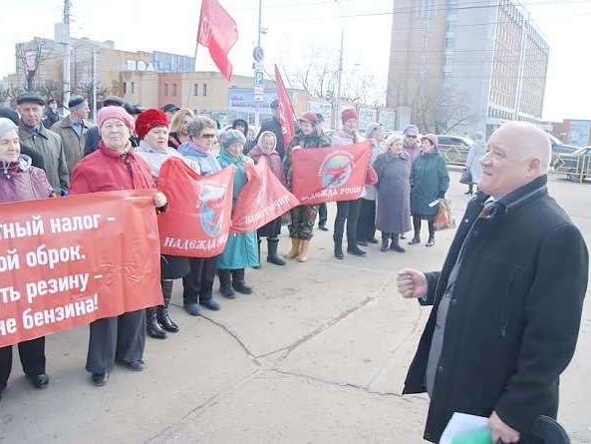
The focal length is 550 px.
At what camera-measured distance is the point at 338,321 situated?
201 inches

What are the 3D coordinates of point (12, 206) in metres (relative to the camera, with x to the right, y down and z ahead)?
(-1.65, -0.09, 3.22)

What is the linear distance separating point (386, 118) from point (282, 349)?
189 feet

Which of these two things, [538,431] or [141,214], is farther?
[141,214]

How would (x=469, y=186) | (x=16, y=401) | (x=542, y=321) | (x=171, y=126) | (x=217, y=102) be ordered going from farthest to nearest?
(x=217, y=102)
(x=469, y=186)
(x=171, y=126)
(x=16, y=401)
(x=542, y=321)

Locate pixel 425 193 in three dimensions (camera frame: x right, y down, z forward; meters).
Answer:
(1.94, -0.43, 8.30)

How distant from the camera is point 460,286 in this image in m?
2.12

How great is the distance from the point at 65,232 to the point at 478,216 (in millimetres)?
2473

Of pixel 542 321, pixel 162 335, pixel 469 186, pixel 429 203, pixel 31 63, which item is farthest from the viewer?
pixel 31 63

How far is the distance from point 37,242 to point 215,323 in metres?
2.02

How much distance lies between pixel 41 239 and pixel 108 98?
334 cm

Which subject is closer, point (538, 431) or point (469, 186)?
point (538, 431)

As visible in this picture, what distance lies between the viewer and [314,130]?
7183 mm

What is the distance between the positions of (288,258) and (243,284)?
152 cm

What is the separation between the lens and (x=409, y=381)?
8.44 feet

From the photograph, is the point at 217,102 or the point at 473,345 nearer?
the point at 473,345

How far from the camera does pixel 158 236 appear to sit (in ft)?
13.4

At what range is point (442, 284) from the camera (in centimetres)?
236

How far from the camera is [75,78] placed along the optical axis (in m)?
70.2

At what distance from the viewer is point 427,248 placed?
8.46 meters

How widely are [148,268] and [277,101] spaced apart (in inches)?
191

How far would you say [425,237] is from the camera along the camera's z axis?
9.41 metres

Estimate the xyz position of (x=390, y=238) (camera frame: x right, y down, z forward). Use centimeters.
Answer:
(153, 27, 893)
